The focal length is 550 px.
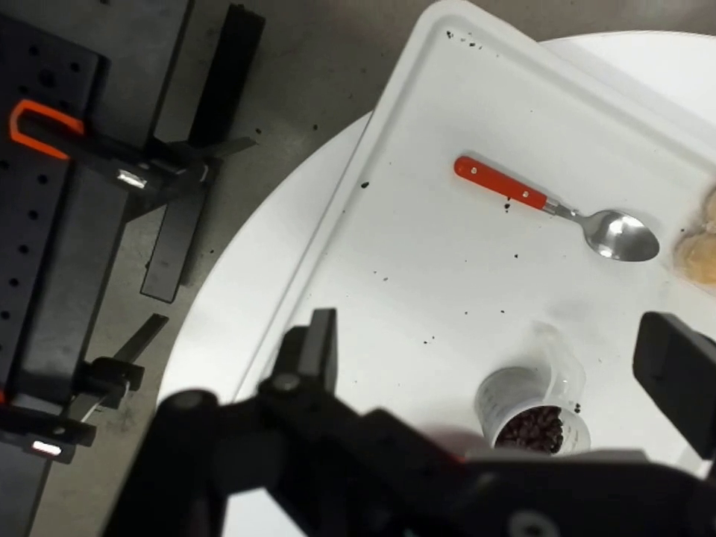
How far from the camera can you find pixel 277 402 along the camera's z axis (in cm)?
10.8

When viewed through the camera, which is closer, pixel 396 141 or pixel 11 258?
pixel 11 258

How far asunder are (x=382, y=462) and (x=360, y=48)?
1.216 metres

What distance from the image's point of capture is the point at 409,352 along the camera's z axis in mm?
513

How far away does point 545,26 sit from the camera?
120.4cm

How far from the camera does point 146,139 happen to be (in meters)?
0.385

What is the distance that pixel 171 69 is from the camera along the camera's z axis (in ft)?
1.257

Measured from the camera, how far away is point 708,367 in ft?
0.415

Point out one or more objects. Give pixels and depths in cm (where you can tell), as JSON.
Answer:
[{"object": "red bowl", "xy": [453, 443]}, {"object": "jug", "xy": [503, 394], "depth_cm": 47.4}]

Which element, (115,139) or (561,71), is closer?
(115,139)

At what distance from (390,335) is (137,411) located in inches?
42.57

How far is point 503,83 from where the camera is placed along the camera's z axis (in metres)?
0.455

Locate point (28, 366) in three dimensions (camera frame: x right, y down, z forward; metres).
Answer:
(-0.252, 0.075, 0.431)

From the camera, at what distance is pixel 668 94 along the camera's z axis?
0.476 m

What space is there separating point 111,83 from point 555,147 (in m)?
0.351

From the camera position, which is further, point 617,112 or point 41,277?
point 617,112

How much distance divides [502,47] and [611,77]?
107 mm

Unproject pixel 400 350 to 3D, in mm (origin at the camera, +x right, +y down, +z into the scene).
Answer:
(40, 77, 512)
